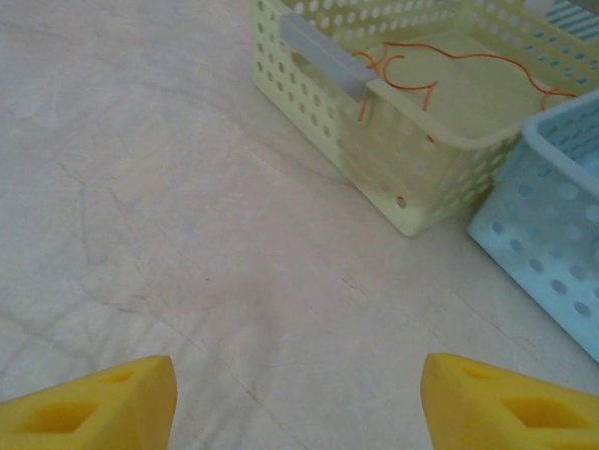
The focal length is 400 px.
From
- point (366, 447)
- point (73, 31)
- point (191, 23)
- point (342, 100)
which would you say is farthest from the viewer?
point (191, 23)

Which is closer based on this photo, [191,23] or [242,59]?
[242,59]

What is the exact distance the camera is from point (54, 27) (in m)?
0.349

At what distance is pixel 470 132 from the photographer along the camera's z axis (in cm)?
32.5

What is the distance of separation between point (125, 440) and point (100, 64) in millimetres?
335

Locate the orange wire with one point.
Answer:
[455, 57]

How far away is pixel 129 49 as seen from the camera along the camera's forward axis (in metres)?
0.343

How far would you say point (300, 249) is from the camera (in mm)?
234

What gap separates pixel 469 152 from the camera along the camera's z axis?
188 millimetres

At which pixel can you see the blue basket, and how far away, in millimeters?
(560, 265), 205 millimeters

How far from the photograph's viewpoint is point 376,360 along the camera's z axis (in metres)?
0.198

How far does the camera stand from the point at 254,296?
21.1 centimetres

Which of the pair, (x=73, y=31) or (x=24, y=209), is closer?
(x=24, y=209)

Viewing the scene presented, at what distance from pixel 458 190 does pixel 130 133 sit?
0.220 m

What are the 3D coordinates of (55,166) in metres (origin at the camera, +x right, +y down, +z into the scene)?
(-0.156, -0.037, 0.248)

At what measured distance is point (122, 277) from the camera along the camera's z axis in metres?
0.207

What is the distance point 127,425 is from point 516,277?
22.7cm

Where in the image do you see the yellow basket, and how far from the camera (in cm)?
(398, 174), 22.8 cm

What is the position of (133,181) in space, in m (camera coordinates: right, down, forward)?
(-0.105, -0.028, 0.249)

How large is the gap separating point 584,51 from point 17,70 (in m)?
0.483
